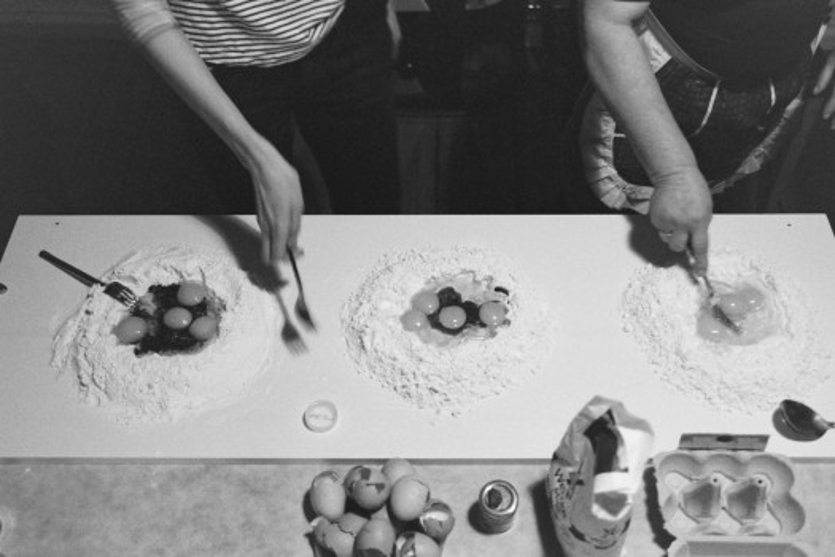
Prompt: Estimate the camera's range to the egg carton at pixel [727, 495]. I need it in inches. Reply in plain English.
Response: As far as I can tell, the egg carton at pixel [727, 495] is 46.9 inches from the camera.

Prompt: Can you tell me which is farther away, the small metal can or the metal fork at pixel [93, 280]? Reply in plain English.
Response: Of the small metal can and the metal fork at pixel [93, 280], the one sitting further away is the metal fork.

Prompt: Across, is the eggshell fragment at pixel [328, 495] bigger than 3 inches? (Y/N)
Response: N

Prompt: Would you say the small metal can is wider than 1 inch? (Y/N)
Response: Y

Prompt: What would you say the width of the egg carton at pixel [727, 495] is? I need it in inches. Reply in plain English.
Response: The width across the egg carton at pixel [727, 495] works out to 6.0 inches.

